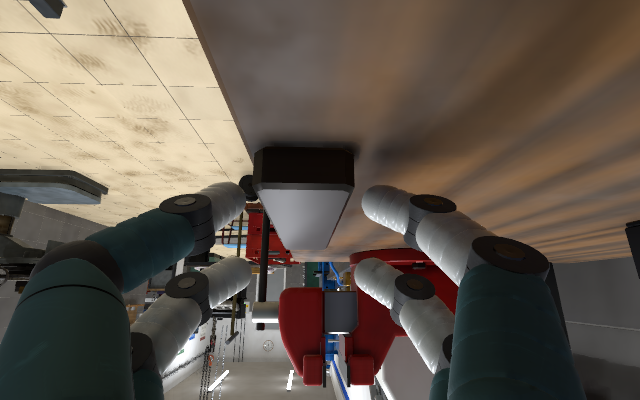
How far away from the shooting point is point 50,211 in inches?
132.67

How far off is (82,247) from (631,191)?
0.257 m

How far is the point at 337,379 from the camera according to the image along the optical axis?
5.766 m

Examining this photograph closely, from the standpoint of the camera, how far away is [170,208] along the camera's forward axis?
0.096 m

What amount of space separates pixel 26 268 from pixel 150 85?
6.450ft

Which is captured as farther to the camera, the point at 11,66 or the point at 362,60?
the point at 11,66

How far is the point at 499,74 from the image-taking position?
8.0 cm

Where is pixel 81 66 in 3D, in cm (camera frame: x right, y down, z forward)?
(-97.9, -54.8, 124.3)

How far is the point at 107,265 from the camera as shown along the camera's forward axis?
0.073 m

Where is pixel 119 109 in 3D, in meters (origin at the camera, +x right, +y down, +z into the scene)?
(-1.019, -0.460, 1.538)

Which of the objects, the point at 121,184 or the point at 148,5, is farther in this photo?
the point at 121,184

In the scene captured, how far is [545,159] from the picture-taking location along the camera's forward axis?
0.131m

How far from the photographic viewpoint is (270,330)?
9084 mm

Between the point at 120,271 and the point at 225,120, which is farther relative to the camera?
the point at 225,120

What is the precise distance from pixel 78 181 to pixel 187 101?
5.237 ft

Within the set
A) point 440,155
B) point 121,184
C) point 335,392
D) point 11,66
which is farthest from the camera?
point 335,392

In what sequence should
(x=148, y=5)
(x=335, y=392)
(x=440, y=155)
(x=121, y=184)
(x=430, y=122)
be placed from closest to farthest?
(x=430, y=122) → (x=440, y=155) → (x=148, y=5) → (x=121, y=184) → (x=335, y=392)

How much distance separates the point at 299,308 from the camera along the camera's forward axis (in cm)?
41.2

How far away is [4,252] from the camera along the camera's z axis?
2291 millimetres

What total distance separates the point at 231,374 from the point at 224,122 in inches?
306.89

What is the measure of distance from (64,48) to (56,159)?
134.7 cm

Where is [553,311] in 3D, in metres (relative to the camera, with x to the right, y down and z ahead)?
(0.046, 0.022, 0.059)

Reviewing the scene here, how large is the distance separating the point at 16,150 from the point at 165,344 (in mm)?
2743
